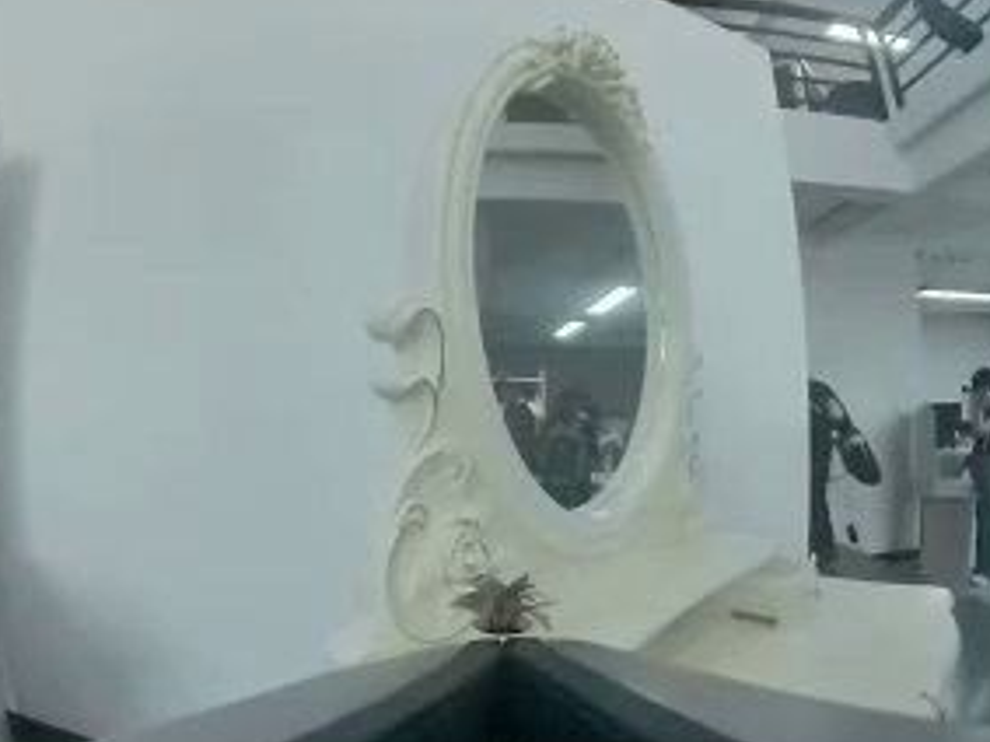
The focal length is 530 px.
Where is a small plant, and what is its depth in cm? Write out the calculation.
Position in the image: (505, 607)
Edges: (453, 605), (550, 605)
Apparent size = 550 - 453 = 97 px
Real size: about 8.7 cm
Depth = focal length * real size / apparent size = 530 * 8.7 / 97 = 47.5 cm
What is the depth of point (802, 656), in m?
0.584
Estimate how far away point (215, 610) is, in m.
1.265
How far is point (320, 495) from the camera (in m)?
1.285
